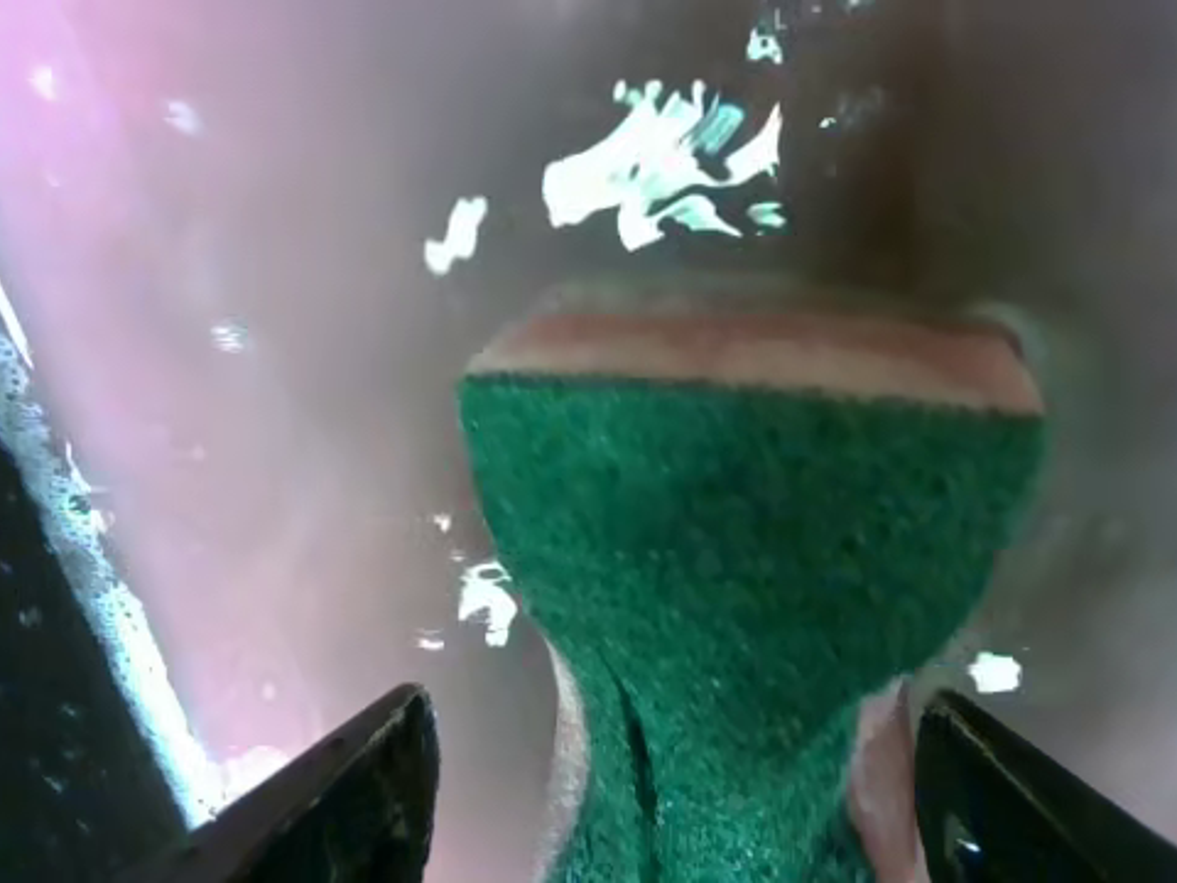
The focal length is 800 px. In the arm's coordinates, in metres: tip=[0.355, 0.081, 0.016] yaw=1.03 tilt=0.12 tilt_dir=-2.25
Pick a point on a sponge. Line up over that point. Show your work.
Sponge: pixel (857, 415)
Going straight down, the gripper lands at: (686, 642)
Gap right in the image ≈ 0.017 m
Gap up in the image ≈ 0.043 m
Image right, in the arm's axes = (cos(yaw), sin(yaw)) = (cos(1.03), sin(1.03)) = (0.515, 0.857)
Image up, in the arm's axes = (-sin(yaw), cos(yaw)) = (-0.857, 0.515)
Move = gap right × image right + gap up × image up = 0.017 × (0.515, 0.857) + 0.043 × (-0.857, 0.515) = (-0.028, 0.037) m
Target = tip + move = (0.355, 0.081) + (-0.028, 0.037) = (0.327, 0.118) m
Length of the move = √((-0.028)² + 0.037²) = 0.046 m
Lined up before moving (within 0.02 m)? 0.046 ≥ 0.02, so no
